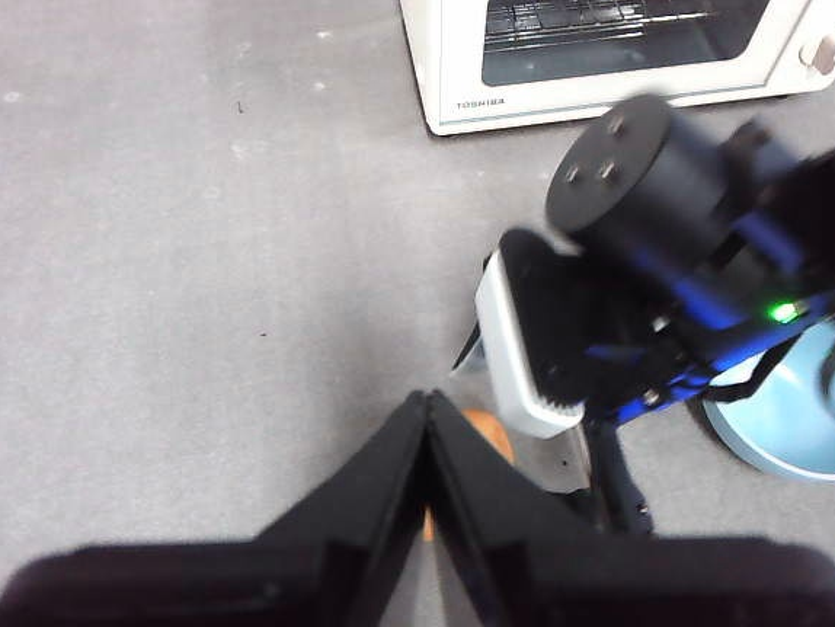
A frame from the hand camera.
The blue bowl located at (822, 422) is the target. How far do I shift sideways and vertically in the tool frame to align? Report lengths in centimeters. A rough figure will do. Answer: right: 26 / down: 17
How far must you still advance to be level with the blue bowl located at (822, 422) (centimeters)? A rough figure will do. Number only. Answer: 27
